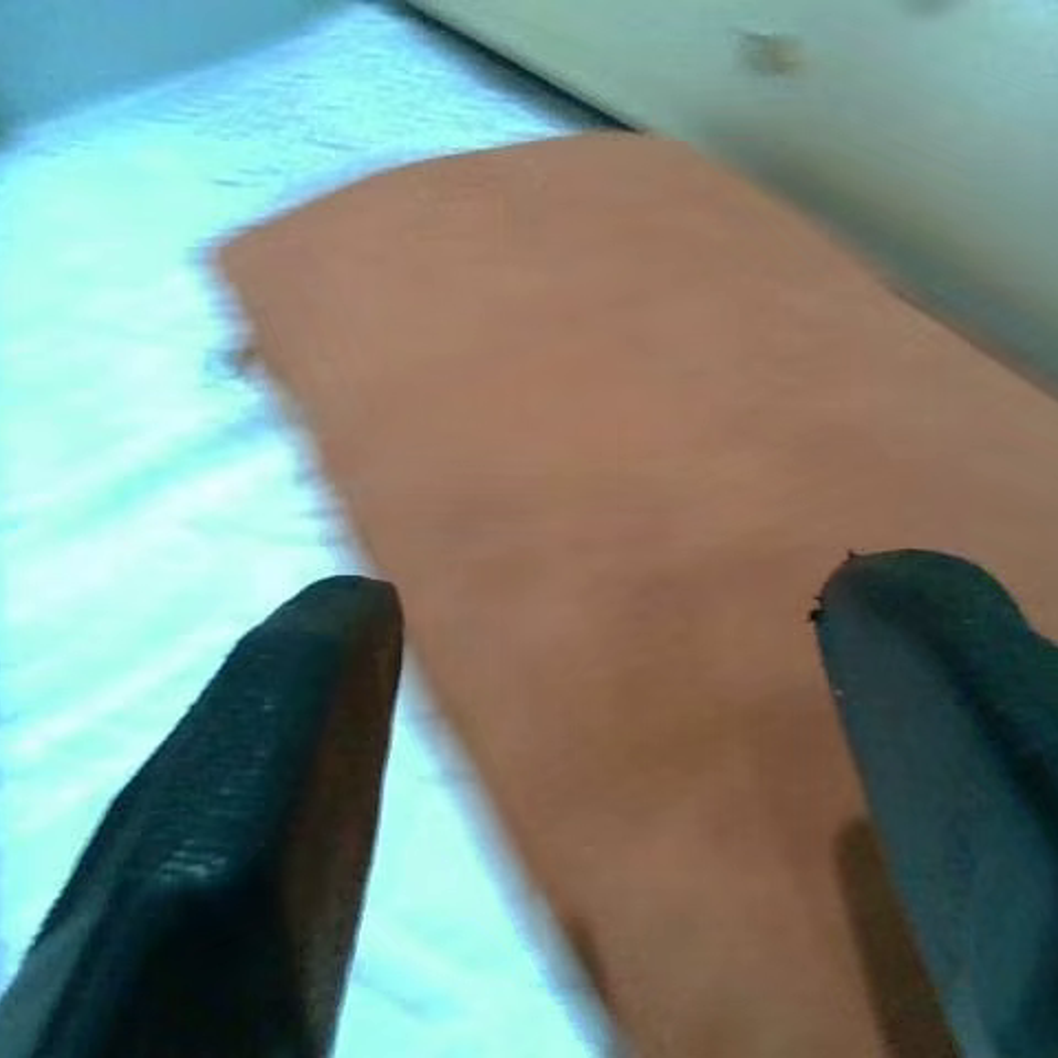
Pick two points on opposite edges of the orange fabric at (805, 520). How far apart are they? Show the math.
Physical span ~ 18.5 cm
Endpoints: (445, 711), (1043, 395)
Span in the image = sqrt((1043 - 445)**2 + (711 - 395)**2) = 676 px
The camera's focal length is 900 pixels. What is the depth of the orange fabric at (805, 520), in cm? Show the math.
Depth = focal length * physical span / span in the image = 900 * 18.5 / 676 = 24.6 cm
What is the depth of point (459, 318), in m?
0.299
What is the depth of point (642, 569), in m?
0.218
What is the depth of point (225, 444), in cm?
42.2
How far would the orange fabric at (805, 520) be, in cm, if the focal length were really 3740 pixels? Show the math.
Depth = focal length * physical span / span in the image = 3740 * 18.5 / 676 = 102.4 cm
